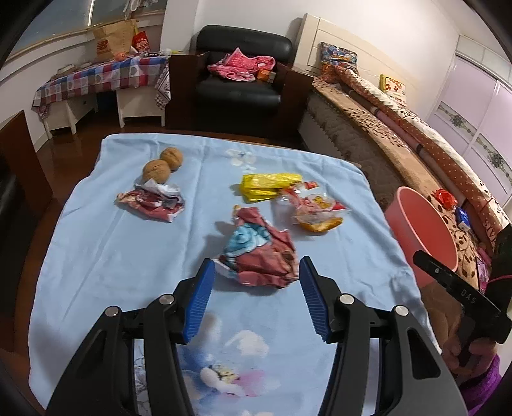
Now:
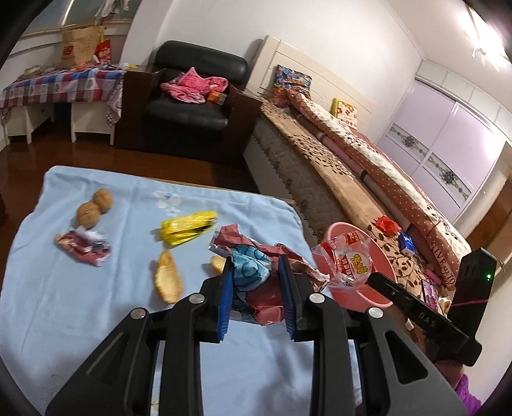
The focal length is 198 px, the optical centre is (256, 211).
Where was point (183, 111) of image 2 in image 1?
[235, 89]
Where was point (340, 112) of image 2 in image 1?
[388, 88]
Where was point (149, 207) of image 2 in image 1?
[223, 165]
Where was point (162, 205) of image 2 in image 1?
[236, 163]
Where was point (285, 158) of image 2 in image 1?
[342, 131]
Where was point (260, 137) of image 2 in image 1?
[314, 112]
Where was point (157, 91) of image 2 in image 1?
[205, 72]
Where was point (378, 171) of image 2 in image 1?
[432, 144]
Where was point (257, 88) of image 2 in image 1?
[304, 66]
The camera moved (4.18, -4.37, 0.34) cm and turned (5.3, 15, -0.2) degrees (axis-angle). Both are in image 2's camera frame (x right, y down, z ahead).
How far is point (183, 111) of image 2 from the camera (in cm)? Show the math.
In image 1: (235, 89)
Lens distortion: too large to triangulate
Depth: about 104.3 cm
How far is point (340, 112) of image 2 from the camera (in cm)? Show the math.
In image 1: (388, 88)
Lens distortion: too large to triangulate
Depth: about 184.0 cm
